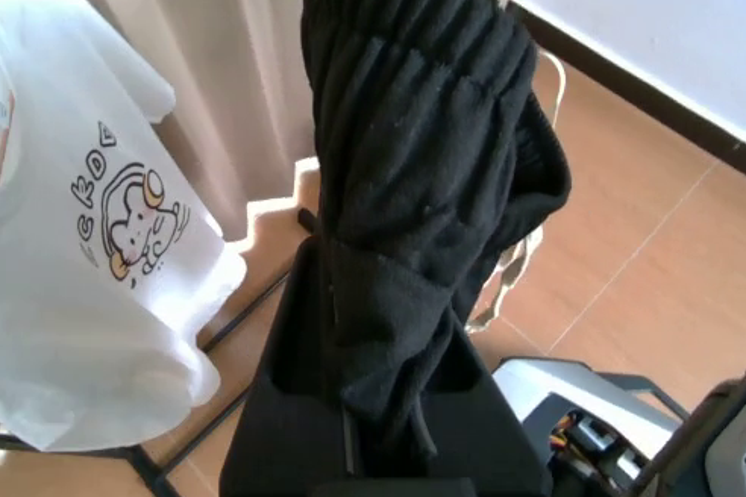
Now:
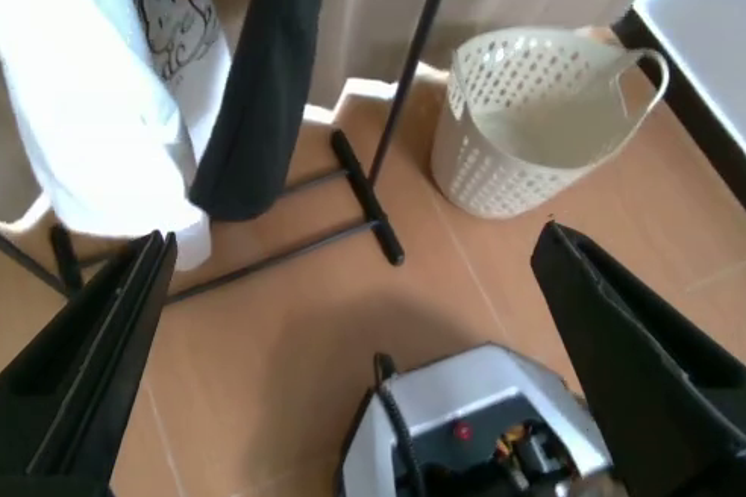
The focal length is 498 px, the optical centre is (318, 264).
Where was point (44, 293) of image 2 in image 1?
[101, 459]
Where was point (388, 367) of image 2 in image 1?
hidden
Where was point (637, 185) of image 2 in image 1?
[578, 147]
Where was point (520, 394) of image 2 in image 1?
[553, 393]
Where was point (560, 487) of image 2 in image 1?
[622, 459]
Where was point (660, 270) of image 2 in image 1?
[629, 216]
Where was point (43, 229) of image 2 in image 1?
hidden
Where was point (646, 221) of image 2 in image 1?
[600, 177]
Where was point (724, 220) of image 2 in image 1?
[665, 148]
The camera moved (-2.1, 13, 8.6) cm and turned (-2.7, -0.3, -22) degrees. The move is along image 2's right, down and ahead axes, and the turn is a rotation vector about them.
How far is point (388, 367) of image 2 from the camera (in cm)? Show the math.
Match in image 1: hidden, so can't triangulate
Depth by eye: about 94.4 cm
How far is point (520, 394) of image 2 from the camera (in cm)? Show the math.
Match in image 1: (553, 393)
Lens distortion: small
With the camera's turn undone = (553, 393) rotated by (2.7, 0.3, 22) degrees = (492, 447)
Shift in y = 447 - 394 = 53 px
Pixels from centre = 447 - 264 = 183 px
Depth = (focal length * move down - pixels from centre * move ahead) / shift = (498 * 13 - 183 * 8.6) / 53 = (6474 - 1573.8) / 53 = 4900.2 / 53 = 92.5 cm
